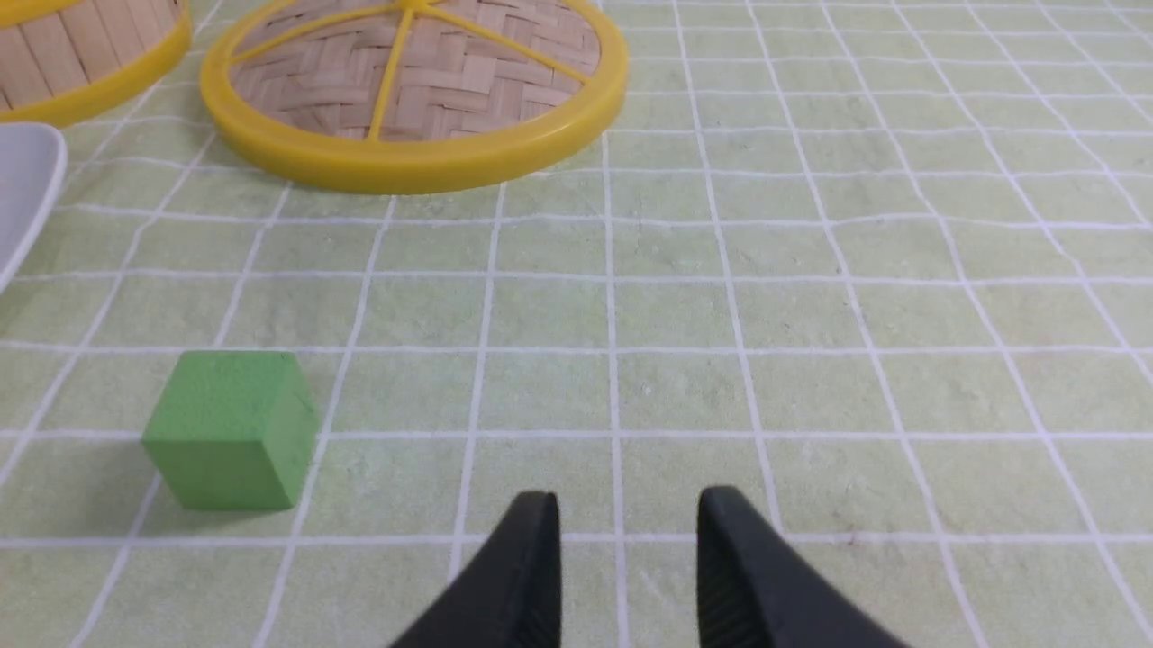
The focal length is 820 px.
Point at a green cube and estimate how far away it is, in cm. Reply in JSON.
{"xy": [230, 433], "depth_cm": 23.0}
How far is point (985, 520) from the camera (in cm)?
25.8
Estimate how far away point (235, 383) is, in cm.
24.3
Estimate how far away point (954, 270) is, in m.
0.348
